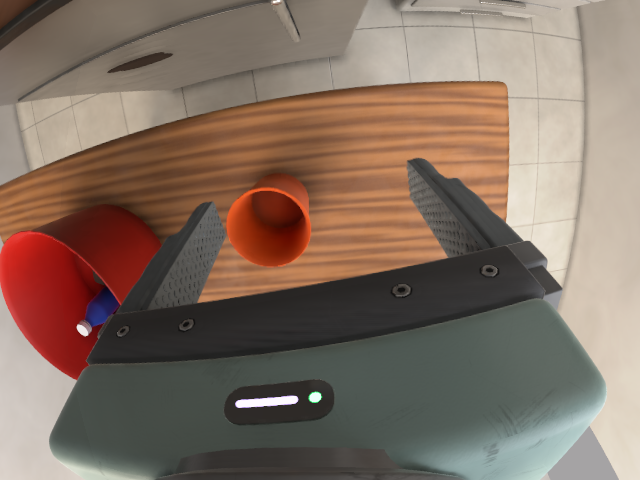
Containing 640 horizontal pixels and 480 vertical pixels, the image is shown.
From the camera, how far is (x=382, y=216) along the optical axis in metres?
0.51

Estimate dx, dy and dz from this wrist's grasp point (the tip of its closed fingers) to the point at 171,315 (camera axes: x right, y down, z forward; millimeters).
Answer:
(-33, 43, -107)

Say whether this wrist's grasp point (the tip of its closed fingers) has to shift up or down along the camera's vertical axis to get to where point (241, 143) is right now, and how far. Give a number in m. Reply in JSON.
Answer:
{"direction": "up", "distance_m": 0.119}

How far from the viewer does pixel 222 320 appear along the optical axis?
0.238 feet

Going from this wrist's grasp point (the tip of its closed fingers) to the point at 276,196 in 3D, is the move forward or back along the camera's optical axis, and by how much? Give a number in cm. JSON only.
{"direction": "forward", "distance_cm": 31.1}

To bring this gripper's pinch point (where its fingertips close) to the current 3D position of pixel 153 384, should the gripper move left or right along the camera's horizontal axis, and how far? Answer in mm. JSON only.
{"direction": "left", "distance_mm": 29}

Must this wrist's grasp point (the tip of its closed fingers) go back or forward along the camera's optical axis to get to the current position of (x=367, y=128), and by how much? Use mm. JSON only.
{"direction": "forward", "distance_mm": 269}

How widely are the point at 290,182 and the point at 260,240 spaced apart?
0.09 metres

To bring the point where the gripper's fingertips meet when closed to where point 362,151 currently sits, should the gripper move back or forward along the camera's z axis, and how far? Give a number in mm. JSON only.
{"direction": "forward", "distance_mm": 284}

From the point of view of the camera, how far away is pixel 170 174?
484 millimetres

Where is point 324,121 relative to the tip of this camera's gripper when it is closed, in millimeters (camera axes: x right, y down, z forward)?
(11, -145, 266)

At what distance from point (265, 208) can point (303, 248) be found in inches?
4.94

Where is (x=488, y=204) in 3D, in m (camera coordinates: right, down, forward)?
(0.278, -0.059, 0.496)

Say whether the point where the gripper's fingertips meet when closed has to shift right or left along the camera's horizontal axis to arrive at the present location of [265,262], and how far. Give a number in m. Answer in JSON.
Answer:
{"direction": "left", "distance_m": 0.066}

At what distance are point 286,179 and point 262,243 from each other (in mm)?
96

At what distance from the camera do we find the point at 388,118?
0.45 meters

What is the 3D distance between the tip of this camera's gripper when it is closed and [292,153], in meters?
0.31

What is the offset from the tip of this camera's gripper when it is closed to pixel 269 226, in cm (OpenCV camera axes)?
(-7.4, 0.2, 32.9)

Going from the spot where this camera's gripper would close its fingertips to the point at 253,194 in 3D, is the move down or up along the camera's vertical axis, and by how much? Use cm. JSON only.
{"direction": "up", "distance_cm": 4.6}

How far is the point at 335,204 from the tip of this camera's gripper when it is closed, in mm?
321
